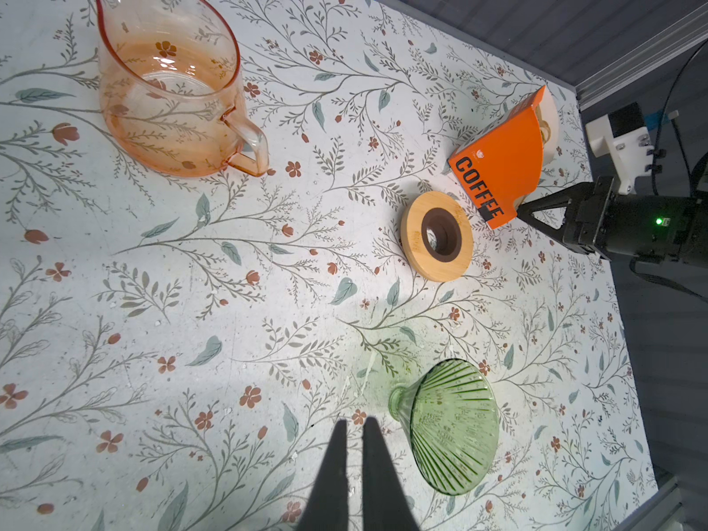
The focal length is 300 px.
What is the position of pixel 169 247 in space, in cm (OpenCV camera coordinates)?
(-14.8, -1.3, 23.9)

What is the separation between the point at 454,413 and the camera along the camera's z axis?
0.935 feet

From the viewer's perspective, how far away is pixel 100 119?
0.23m

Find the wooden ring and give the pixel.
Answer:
(411,229)

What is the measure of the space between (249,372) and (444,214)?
258mm

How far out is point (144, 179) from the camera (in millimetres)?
239

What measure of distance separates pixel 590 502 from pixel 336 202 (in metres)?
0.53

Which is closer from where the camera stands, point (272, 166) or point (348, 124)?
point (272, 166)

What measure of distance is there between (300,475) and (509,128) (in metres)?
0.38

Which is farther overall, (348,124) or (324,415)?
(348,124)

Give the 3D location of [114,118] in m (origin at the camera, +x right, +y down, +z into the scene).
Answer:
(-0.168, -0.097, 0.210)

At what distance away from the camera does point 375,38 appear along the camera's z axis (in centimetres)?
38.0

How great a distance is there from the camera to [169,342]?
0.23 m

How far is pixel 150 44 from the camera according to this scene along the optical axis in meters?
0.24

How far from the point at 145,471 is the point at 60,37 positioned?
309 millimetres

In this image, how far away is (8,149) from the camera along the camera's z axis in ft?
0.67

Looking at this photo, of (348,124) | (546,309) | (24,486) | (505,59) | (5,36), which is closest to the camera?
(24,486)

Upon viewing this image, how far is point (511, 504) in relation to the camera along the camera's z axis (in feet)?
1.17
